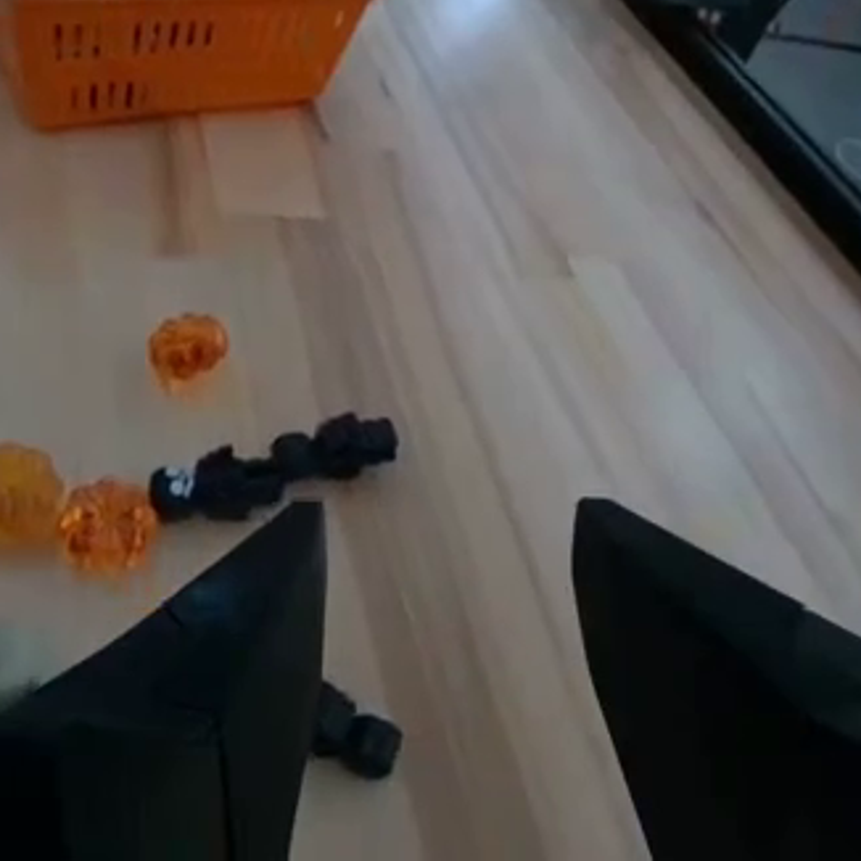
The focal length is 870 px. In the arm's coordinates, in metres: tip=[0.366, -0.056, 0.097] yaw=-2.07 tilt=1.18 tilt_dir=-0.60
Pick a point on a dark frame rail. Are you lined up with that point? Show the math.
Dark frame rail: at (846, 215)
Where the gripper would land if it went straight down: (294, 825)
Error right in the picture ≈ 0.240 m
Error up in the picture ≈ 0.283 m
Picture right, in the arm's axes = (cos(yaw), sin(yaw)) = (cos(-2.07), sin(-2.07)) = (-0.479, -0.878)
Picture up, in the arm's axes = (-sin(yaw), cos(yaw)) = (0.878, -0.479)
Move = error right × picture right + error up × picture up = 0.240 × (-0.479, -0.878) + 0.283 × (0.878, -0.479) = (0.134, -0.346) m
Goal = tip + move = (0.366, -0.056) + (0.134, -0.346) = (0.500, -0.402) m
Length of the move = √(0.134² + (-0.346)²) = 0.371 m
Lined up (within 0.02 m)? 0.371 ≥ 0.02, so no
